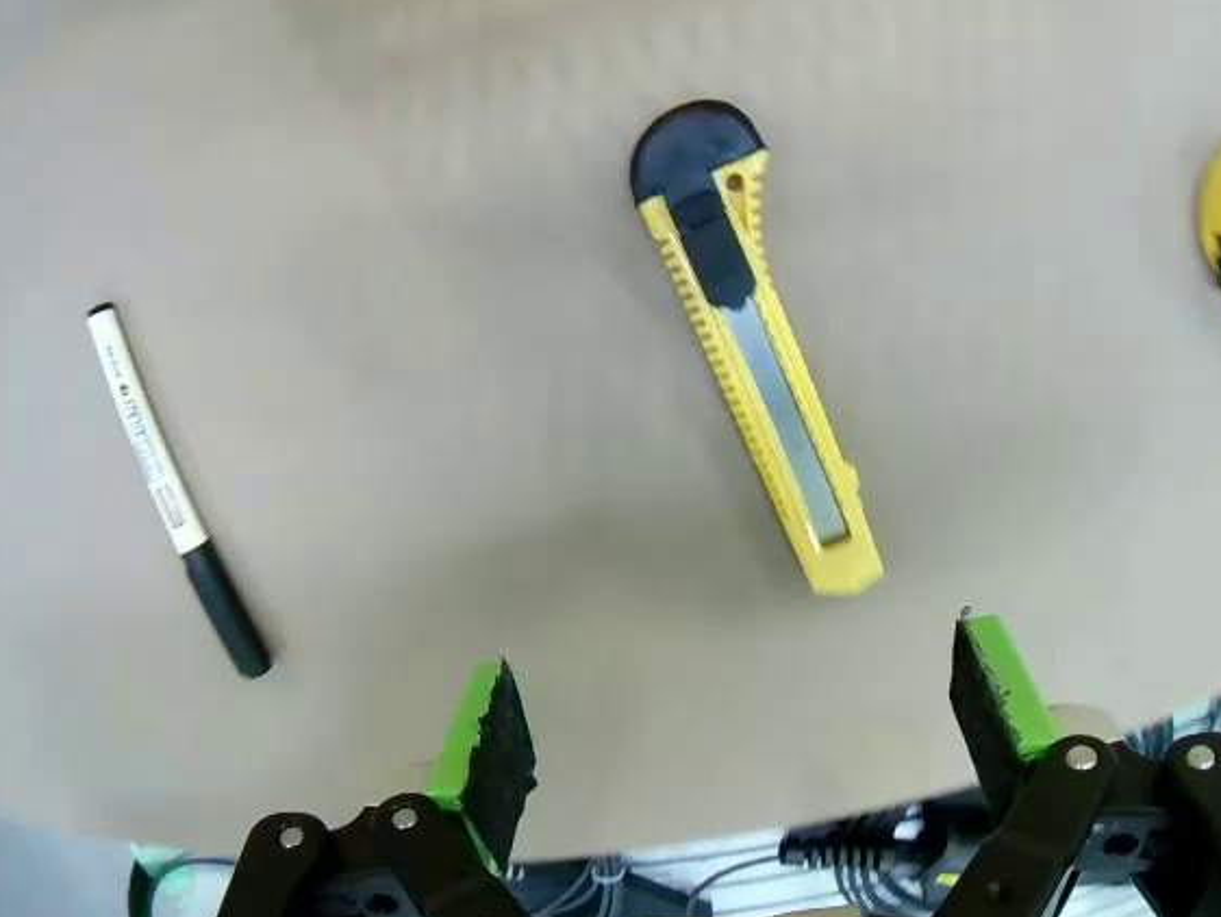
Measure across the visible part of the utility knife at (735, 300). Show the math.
True size: about 14.5 cm
Opposite edges: (680, 104), (817, 593)
Size in the image = sqrt((817 - 680)^2 + (593 - 104)^2) = 508 px
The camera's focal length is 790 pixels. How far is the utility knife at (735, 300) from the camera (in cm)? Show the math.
Depth = focal length * true size / size in the image = 790 * 14.5 / 508 = 22.5 cm
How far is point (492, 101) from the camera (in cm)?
20.3
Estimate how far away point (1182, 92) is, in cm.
20.1
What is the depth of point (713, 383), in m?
0.22
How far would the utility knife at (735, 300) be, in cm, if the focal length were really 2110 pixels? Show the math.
Depth = focal length * true size / size in the image = 2110 * 14.5 / 508 = 60.2 cm
